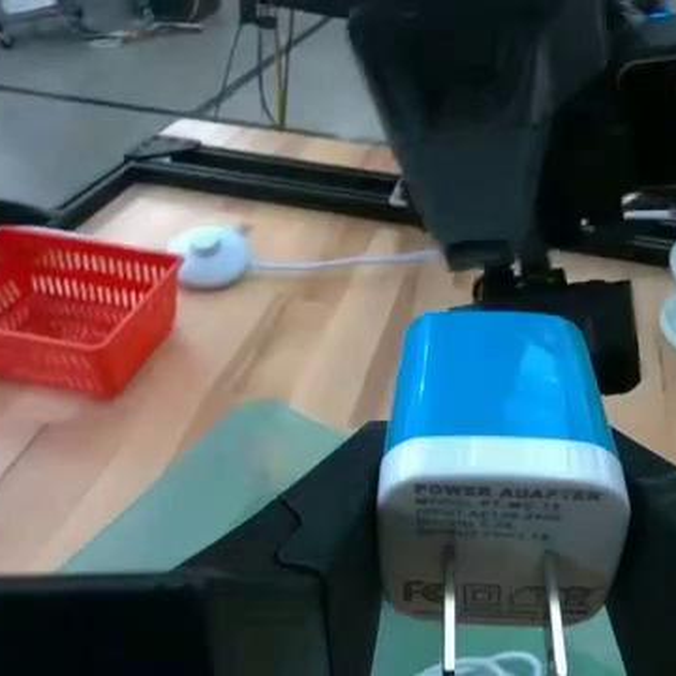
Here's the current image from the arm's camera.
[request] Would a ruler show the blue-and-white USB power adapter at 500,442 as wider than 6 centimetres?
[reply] No.
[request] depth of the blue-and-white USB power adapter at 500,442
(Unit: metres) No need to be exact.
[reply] 0.07 metres.
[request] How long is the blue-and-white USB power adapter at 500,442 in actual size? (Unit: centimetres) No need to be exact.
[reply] 4 centimetres.
